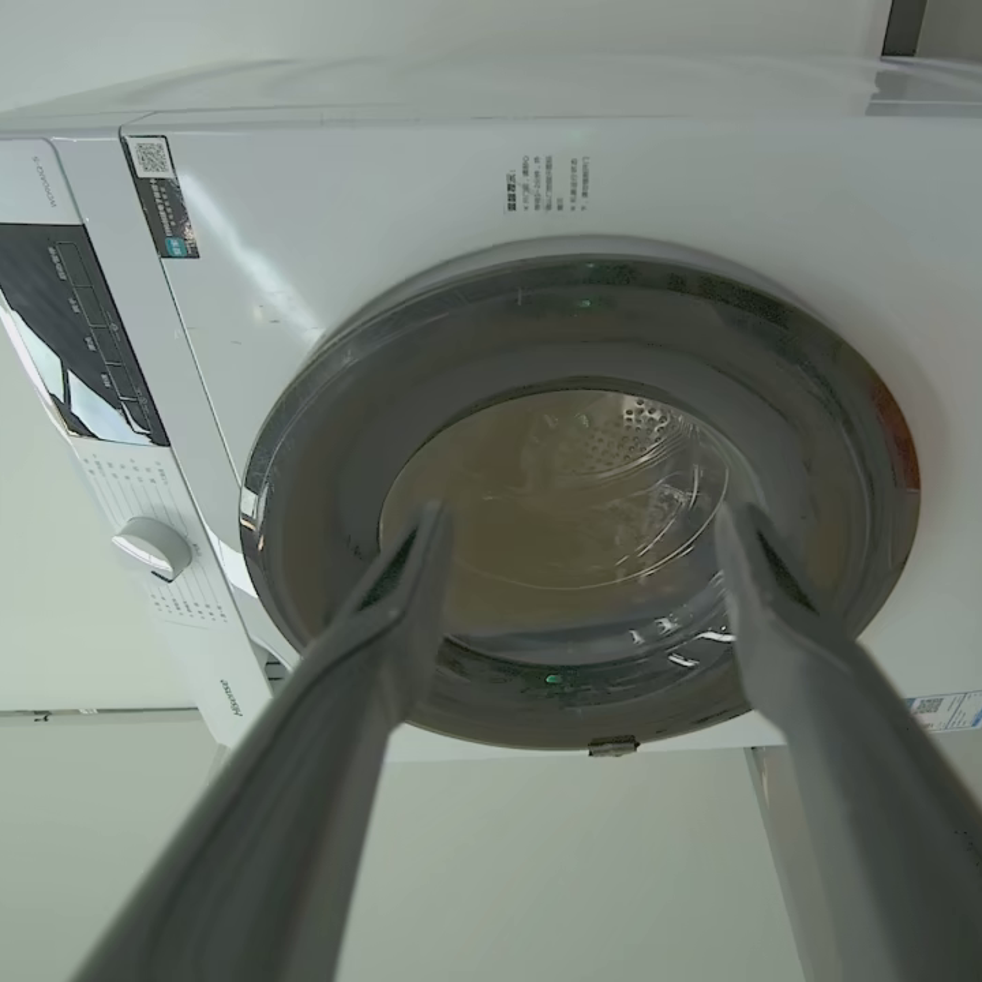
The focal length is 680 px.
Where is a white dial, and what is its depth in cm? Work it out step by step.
Position in the image: (146, 540)
Edges: (126, 525), (186, 568)
Size in the image = √((186 − 126)² + (568 − 525)²) = 74 px
Actual size ≈ 5.3 cm
Distance = focal length × actual size / size in the image = 680 × 5.3 / 74 = 48.7 cm
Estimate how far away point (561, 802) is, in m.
1.406
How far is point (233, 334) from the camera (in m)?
0.422
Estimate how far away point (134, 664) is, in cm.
162.9
